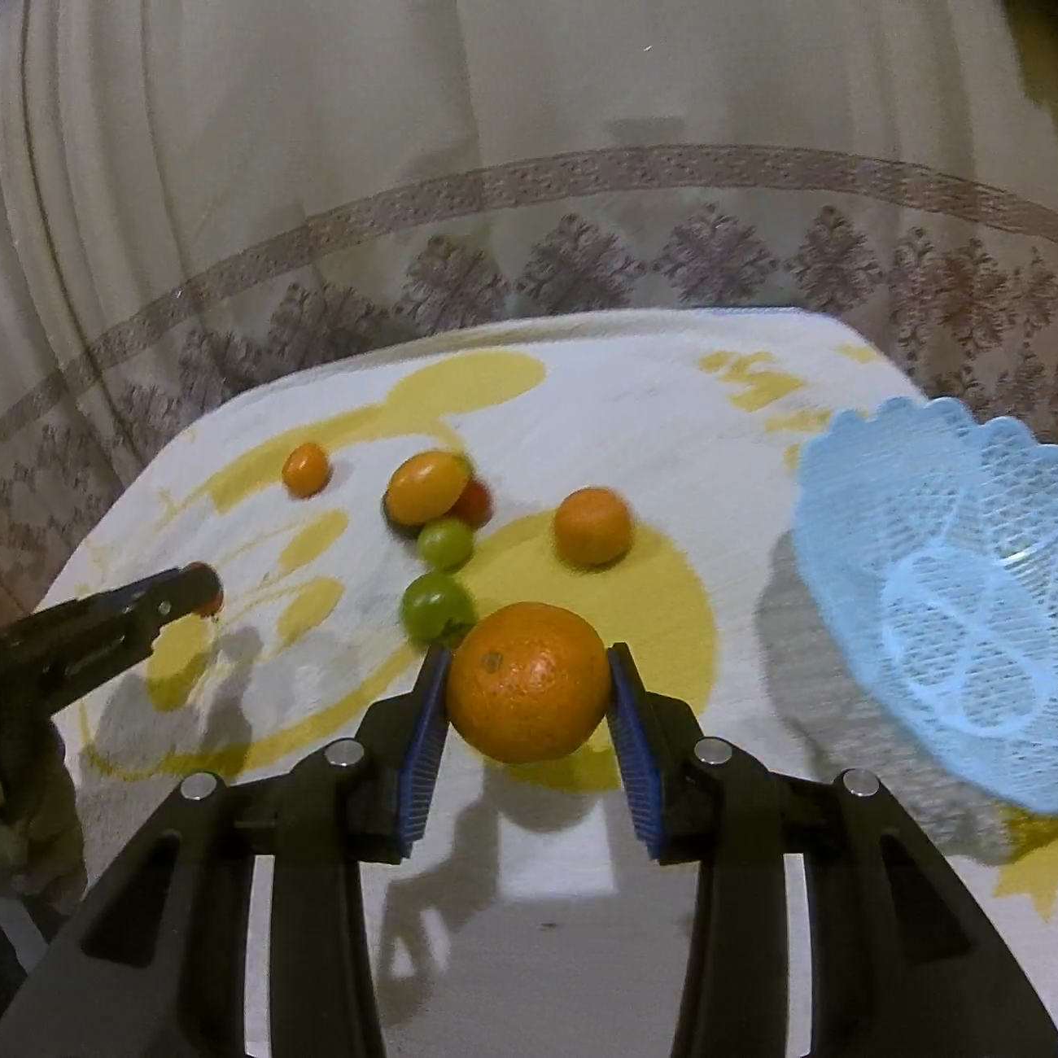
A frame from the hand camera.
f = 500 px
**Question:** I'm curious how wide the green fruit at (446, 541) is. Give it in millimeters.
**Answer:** 28mm.

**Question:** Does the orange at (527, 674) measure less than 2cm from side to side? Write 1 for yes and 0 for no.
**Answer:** 0

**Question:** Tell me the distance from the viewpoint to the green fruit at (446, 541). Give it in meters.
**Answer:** 0.259m.

